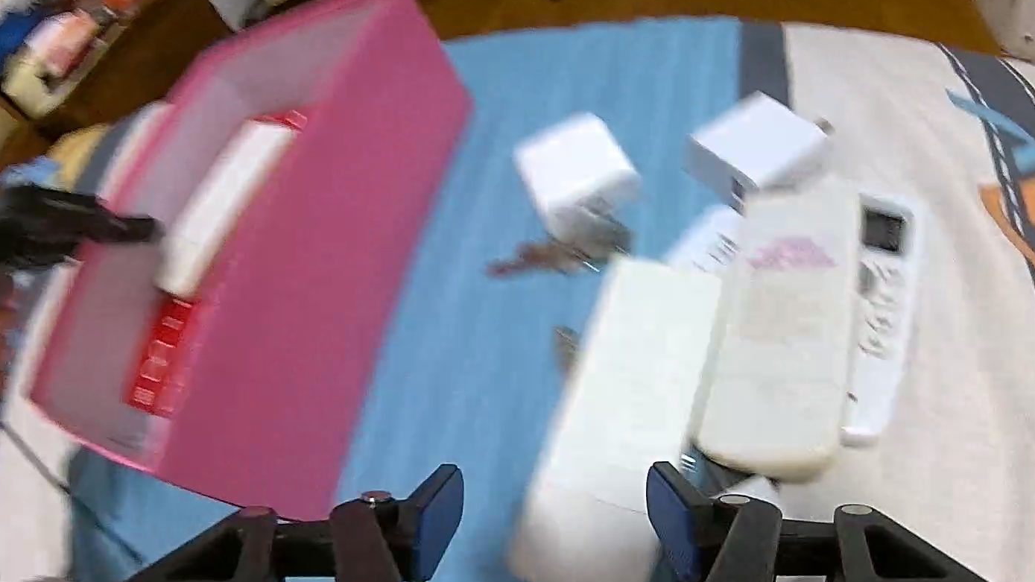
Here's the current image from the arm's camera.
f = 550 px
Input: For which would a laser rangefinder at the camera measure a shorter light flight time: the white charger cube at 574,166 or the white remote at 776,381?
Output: the white remote
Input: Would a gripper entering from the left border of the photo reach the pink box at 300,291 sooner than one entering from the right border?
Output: yes
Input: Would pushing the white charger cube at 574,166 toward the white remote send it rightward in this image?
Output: yes
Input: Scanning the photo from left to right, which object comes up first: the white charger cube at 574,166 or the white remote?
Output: the white charger cube
